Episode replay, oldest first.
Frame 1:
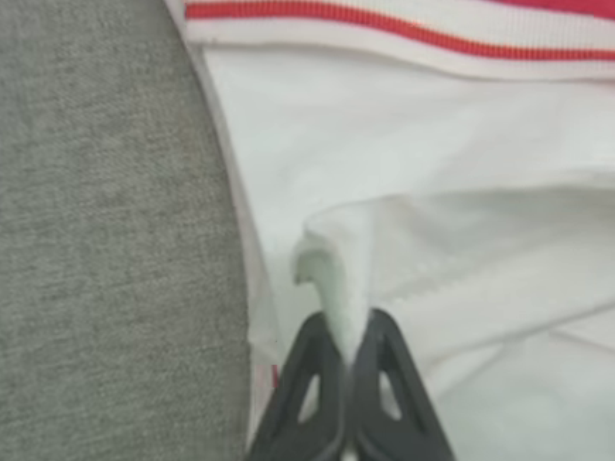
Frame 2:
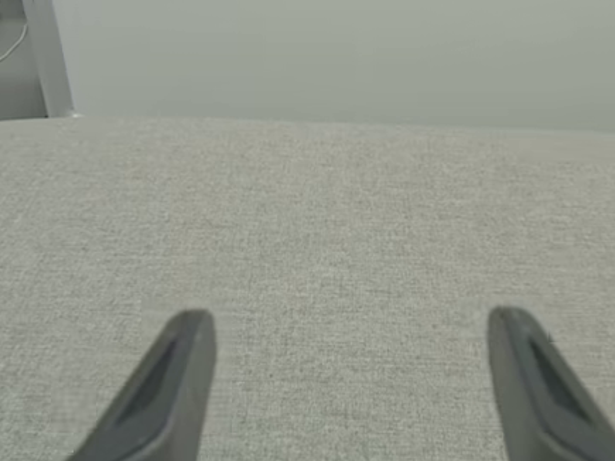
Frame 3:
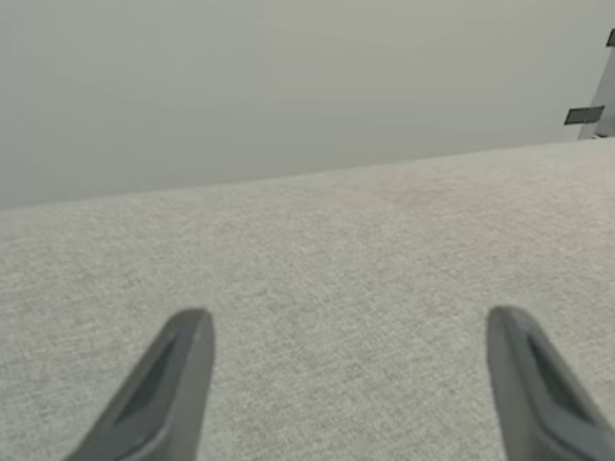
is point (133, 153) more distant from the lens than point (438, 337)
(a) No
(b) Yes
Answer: b
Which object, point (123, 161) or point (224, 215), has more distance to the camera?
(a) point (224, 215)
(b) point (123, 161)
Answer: b
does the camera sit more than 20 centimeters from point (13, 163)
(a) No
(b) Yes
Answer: b
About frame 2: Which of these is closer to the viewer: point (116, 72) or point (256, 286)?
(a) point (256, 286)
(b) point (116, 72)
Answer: a
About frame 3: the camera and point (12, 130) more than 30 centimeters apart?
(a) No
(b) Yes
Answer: b
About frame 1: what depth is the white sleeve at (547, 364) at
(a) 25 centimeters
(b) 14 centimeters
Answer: b
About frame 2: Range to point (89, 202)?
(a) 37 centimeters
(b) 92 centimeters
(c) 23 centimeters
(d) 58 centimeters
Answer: a
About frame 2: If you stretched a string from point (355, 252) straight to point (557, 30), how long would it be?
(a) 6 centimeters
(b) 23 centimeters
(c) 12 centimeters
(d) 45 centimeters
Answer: d
